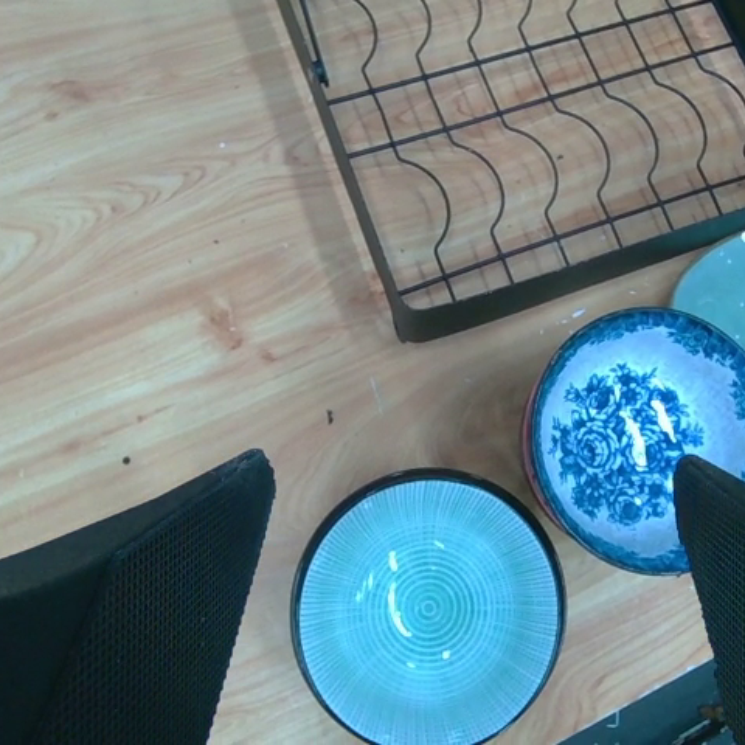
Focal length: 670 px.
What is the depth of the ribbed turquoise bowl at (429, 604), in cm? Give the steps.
Real size: about 11.6 cm
Edges: (291, 606), (564, 606)
Apparent size = 564 - 291 = 273 px
Distance = focal length * real size / apparent size = 670 * 11.6 / 273 = 28.5 cm
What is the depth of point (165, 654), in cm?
9.9
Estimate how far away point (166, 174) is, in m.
0.403
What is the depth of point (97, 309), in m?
0.380
